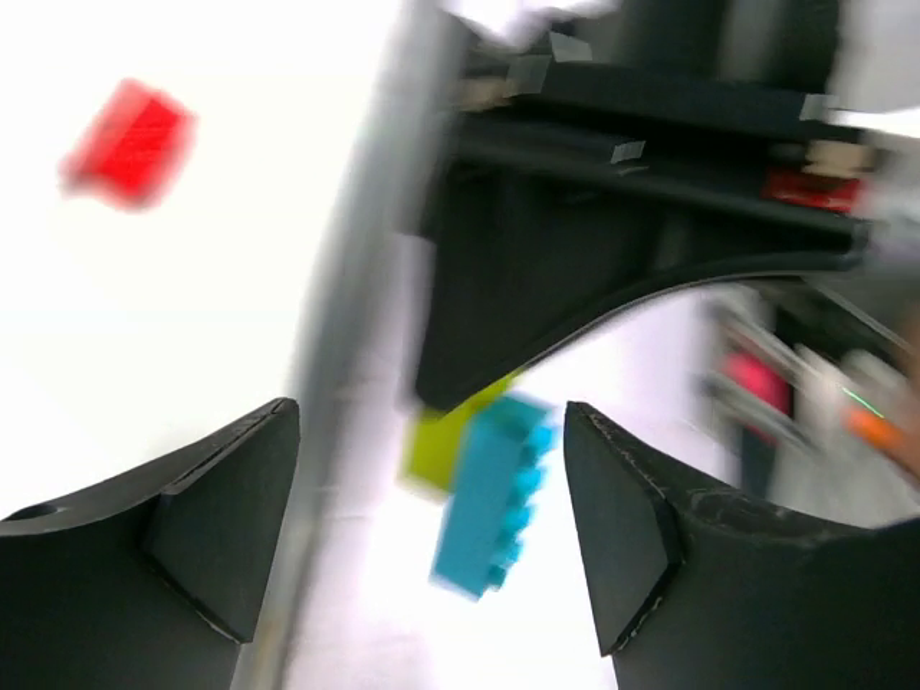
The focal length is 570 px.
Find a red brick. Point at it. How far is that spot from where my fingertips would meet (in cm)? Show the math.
Where the fingertips would meet: at (428, 414), depth: about 14.9 cm
Red brick: at (130, 135), depth: about 28.1 cm
Forward = object depth - fingertip depth = 28.1 - 14.9 = 13.2 cm
Right of the fingertips: about -15.5 cm
Down from the fingertips: about -12.5 cm
Total distance = sqrt(forward^2 + right^2 + down^2) = sqrt(13.2^2 + (-15.5)^2 + (-12.5)^2) = 23.9 cm
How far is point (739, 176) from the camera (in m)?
0.127
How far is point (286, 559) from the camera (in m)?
0.345
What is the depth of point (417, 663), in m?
0.402
